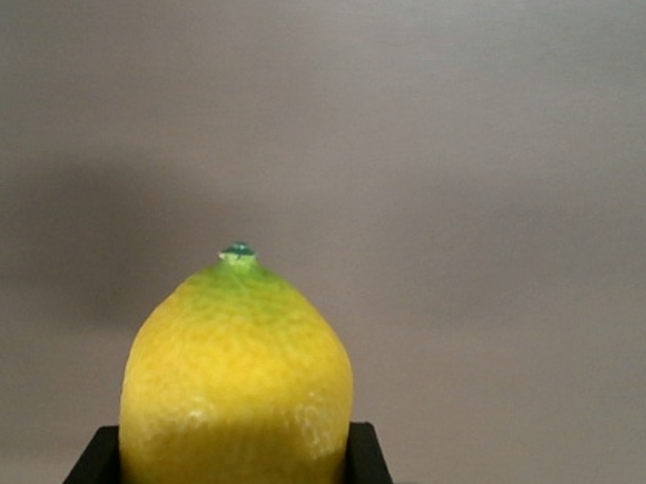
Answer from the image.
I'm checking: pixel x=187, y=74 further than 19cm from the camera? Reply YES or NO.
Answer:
YES
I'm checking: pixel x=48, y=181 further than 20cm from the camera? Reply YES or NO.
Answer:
YES
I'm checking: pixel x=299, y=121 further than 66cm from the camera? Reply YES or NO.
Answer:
NO
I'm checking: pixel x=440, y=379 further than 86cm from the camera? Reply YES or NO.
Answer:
NO
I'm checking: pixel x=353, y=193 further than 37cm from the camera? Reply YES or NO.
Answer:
NO
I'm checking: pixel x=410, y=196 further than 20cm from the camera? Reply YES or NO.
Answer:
YES
